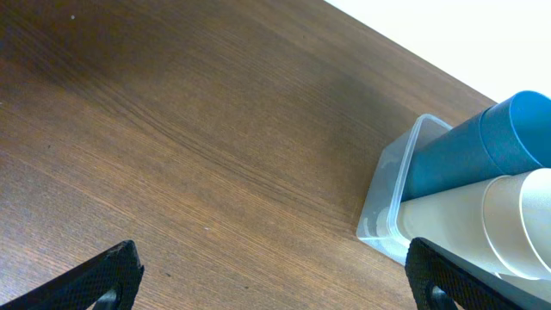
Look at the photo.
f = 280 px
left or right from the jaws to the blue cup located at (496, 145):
Right.
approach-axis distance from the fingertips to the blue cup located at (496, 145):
17.3 centimetres.
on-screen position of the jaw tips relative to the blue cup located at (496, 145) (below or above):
Below.
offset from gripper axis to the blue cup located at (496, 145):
21.3 centimetres to the right, 3.7 centimetres down.
